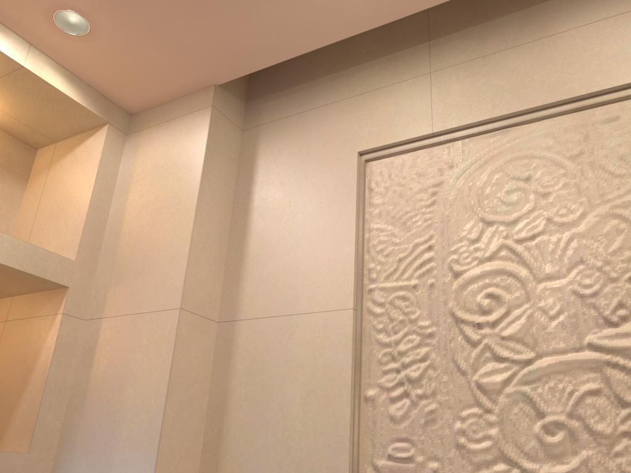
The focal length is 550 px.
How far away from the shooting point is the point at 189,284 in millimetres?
1459

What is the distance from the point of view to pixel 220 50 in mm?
1561

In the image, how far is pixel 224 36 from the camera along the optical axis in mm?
1509

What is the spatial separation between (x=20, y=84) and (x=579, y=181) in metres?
1.55

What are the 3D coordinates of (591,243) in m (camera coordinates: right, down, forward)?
(0.57, 0.01, 1.14)

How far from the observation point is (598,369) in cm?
105

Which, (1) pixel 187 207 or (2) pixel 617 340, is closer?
(2) pixel 617 340

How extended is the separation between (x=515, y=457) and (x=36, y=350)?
4.16ft

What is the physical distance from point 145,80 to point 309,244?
757 mm

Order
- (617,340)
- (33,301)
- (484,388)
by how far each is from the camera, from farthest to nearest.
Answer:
(33,301) > (484,388) > (617,340)

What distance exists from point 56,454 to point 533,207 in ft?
4.46

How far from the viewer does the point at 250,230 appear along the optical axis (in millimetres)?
1604

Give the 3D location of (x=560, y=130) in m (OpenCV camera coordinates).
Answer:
(0.56, -0.24, 1.26)

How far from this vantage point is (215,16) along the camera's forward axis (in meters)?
1.44

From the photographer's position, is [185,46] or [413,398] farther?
[185,46]

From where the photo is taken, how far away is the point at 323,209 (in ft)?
4.90

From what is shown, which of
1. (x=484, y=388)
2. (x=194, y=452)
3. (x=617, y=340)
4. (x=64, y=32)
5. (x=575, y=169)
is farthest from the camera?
(x=64, y=32)

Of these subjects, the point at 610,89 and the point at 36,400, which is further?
the point at 36,400

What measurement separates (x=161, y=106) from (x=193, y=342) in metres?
0.82

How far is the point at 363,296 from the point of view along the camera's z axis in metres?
1.36

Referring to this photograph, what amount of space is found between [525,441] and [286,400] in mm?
550

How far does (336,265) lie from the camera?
1404 millimetres

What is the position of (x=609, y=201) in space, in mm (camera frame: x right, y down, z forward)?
(618, -74, 1148)
